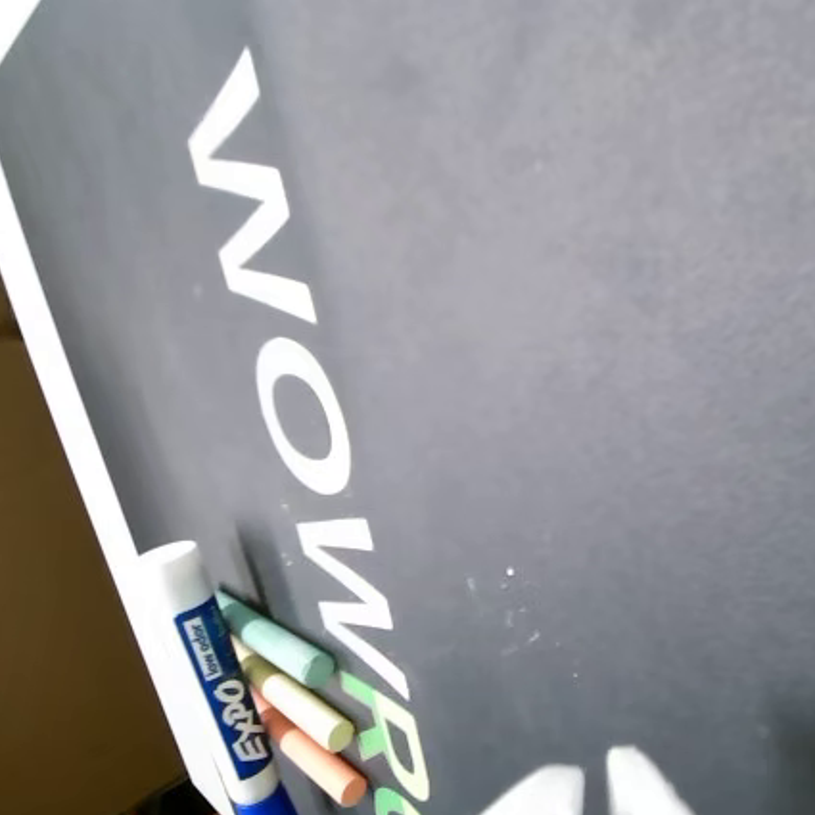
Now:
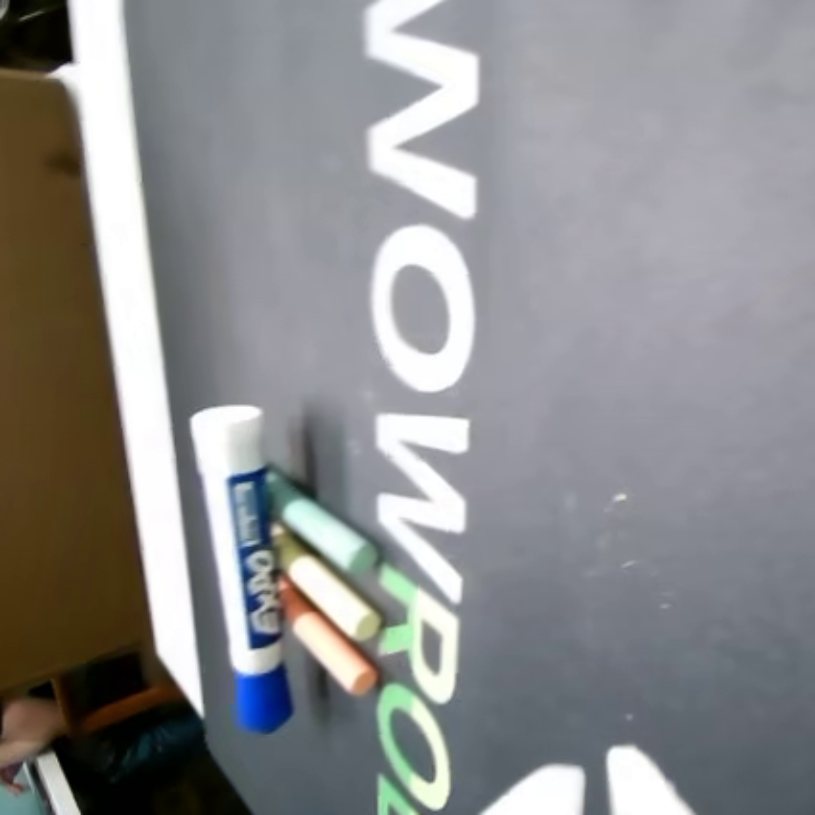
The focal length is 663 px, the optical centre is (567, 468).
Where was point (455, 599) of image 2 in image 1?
[405, 695]
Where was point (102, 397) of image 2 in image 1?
[91, 542]
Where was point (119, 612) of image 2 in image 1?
[153, 747]
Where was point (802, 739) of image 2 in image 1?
[731, 792]
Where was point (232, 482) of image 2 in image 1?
[181, 620]
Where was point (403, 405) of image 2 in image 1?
[313, 511]
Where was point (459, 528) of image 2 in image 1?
[389, 624]
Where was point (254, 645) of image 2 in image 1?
[243, 775]
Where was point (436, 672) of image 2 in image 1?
[411, 770]
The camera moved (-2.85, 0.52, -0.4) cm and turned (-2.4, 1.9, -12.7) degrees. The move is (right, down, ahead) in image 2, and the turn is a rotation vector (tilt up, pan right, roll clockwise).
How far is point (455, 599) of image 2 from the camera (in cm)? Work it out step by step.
Match in image 1: (405, 695)
Lens distortion: small
Corrected for the turn = (405, 695) rotated by (2.4, -1.9, 12.7) degrees = (341, 623)
Shift in x = 341 - 455 = -114 px
Pixels from centre = 341 - 567 = -226 px
Depth = (focal length · move right - pixels from centre · move ahead) / shift = (663 · (-2.85) - (-226) · (-0.4)) / (-114) = (-1889.55 - 90.4) / (-114) = -1979.95 / (-114) = 17.4 cm
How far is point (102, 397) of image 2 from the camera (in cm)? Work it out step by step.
Match in image 1: (91, 542)
Lens distortion: small
Corrected for the turn = (91, 542) rotated by (2.4, -1.9, 12.7) degrees = (56, 404)
Shift in x = 56 - 102 = -46 px
Pixels from centre = 56 - 567 = -511 px
Depth = (focal length · move right - pixels from centre · move ahead) / shift = (663 · (-2.85) - (-511) · (-0.4)) / (-46) = (-1889.55 - 204.4) / (-46) = -2093.95 / (-46) = 45.5 cm
